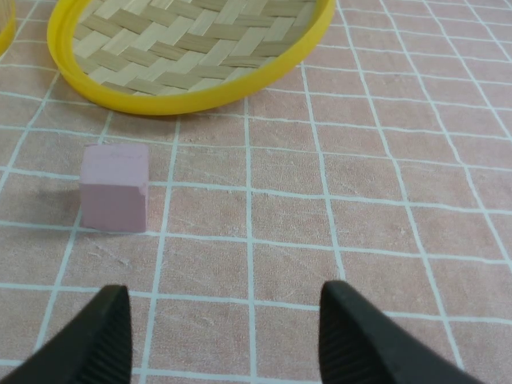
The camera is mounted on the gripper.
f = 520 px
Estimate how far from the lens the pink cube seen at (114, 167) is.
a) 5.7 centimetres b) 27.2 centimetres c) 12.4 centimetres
b)
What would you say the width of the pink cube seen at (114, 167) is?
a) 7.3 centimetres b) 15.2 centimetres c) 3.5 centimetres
c)
